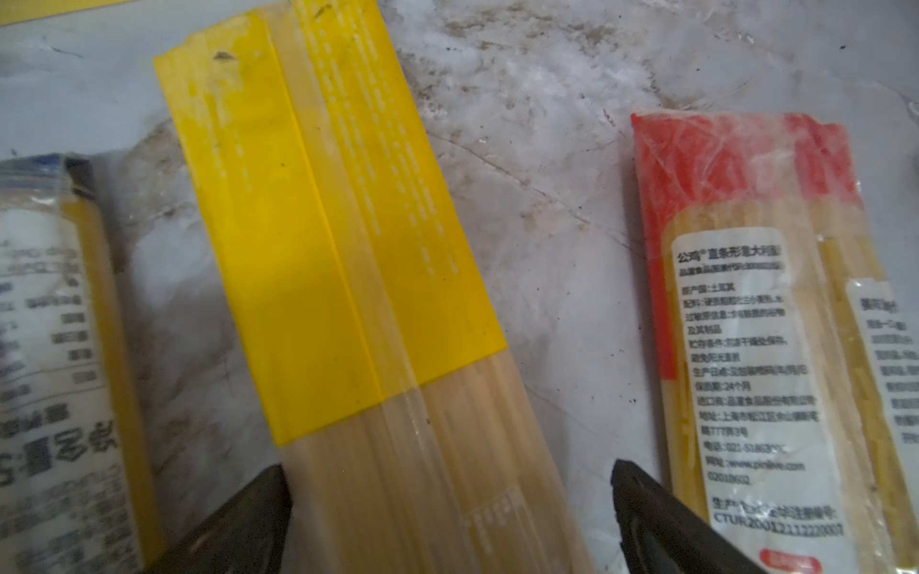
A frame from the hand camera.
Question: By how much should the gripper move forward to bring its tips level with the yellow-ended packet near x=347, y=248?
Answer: 1.3 inches

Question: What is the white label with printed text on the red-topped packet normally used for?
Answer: It gives information about the product, such as its ingredients and storage.

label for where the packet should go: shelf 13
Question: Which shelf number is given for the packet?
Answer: Shelf 13

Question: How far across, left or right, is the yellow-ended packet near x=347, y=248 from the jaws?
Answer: Left: 1.2 inches

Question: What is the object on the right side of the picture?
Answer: A red-topped packet of pasta

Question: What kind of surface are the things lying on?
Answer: They are lying on a grey, marble-patterned surface.

